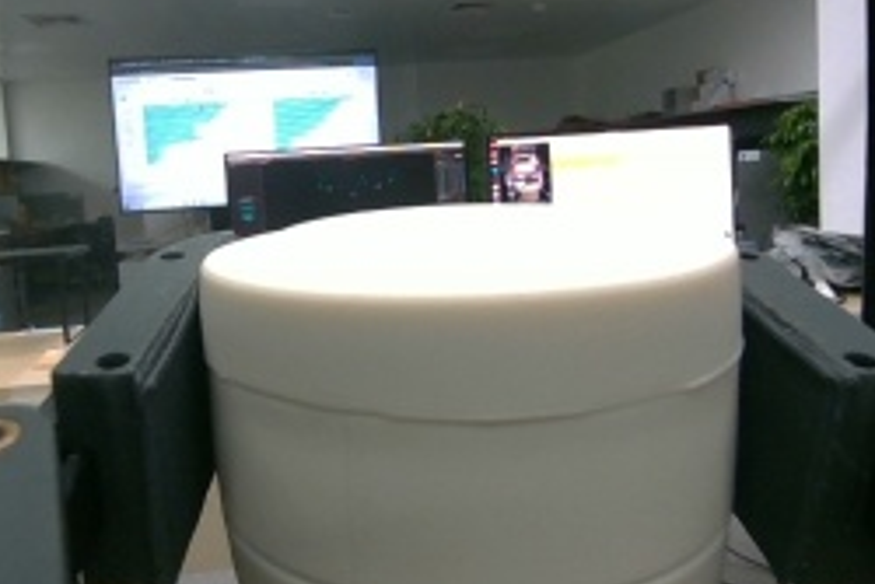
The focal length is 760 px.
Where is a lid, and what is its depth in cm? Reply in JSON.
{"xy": [470, 407], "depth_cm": 6.0}
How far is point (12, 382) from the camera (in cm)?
131.6
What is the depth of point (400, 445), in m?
0.06
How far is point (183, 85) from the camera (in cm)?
437.9
